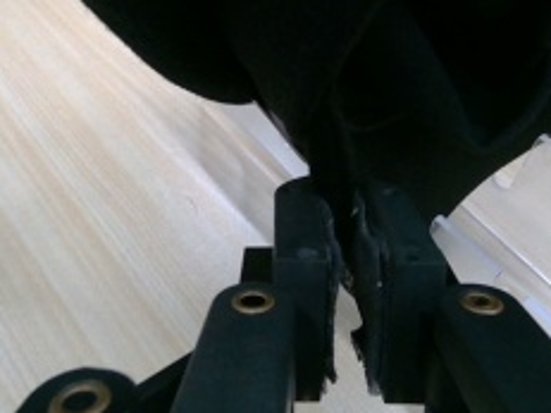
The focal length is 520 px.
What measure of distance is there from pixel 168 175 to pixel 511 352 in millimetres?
219

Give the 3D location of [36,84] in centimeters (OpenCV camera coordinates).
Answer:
(-13.3, -6.8, 29.0)

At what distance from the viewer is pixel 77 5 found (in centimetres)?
32.9

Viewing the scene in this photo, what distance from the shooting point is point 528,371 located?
58mm

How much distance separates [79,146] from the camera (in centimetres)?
26.9

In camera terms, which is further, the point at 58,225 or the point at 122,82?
the point at 122,82

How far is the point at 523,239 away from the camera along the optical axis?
245mm

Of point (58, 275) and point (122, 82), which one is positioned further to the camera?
point (122, 82)

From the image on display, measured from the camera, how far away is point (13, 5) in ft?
1.065

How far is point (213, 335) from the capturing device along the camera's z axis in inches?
2.56

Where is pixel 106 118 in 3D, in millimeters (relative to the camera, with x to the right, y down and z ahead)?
(-91, -48, 280)

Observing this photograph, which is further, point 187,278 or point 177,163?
point 177,163

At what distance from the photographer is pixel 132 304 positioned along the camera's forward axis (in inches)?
8.88

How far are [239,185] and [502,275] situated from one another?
0.134 m

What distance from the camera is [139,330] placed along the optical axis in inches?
8.66

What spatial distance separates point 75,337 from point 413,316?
177 millimetres
